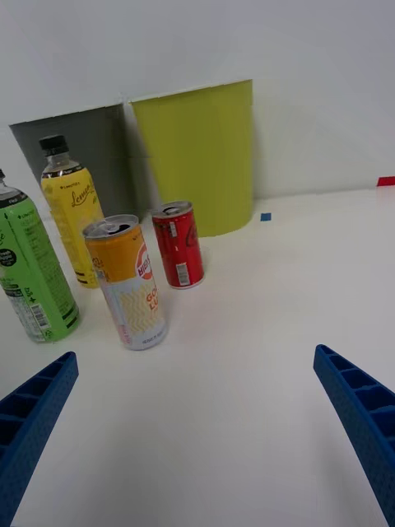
Query: Estimate the orange can near 129,283's real width, not how big it looks in the image. Answer in a sentence.
Result: The physical width of the orange can near 129,283 comes out to 5.0 cm.
Query: Whats the length of the orange can near 129,283
Answer in a sentence.
Result: The longest visible dimension of the orange can near 129,283 is 14.0 cm.
Query: Work out how far the orange can near 129,283 is from the camera's viewpoint. Answer in a sentence.
Result: The distance between the lens and the orange can near 129,283 is 29.9 cm.
